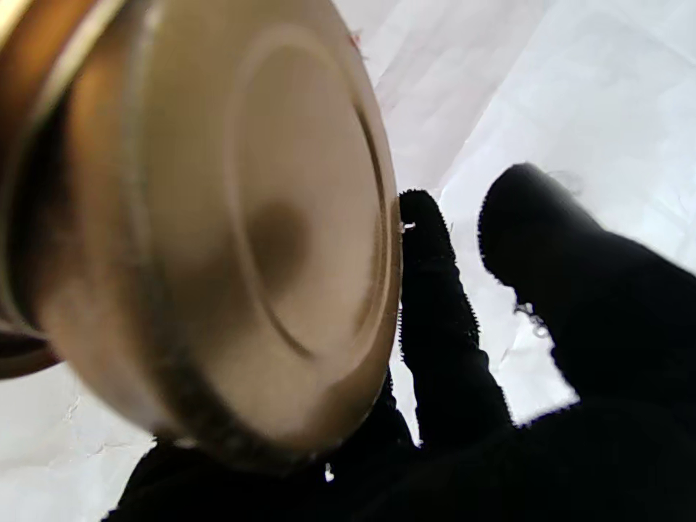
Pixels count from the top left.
Question: Farther one, point (536, 126) or point (59, 472)?
A: point (59, 472)
B: point (536, 126)
Answer: B

Question: Farther one, point (533, 395) or point (373, 40)?
A: point (533, 395)
B: point (373, 40)
Answer: B

Question: Depth estimate for point (373, 79), please.
A: 57.9 centimeters
B: 30.8 centimeters
Answer: B

Question: Along the viewing direction, how far away is point (596, 72)?
A: 14.7 centimeters
B: 32.7 centimeters
C: 9.8 centimeters
D: 21.9 centimeters
Answer: B

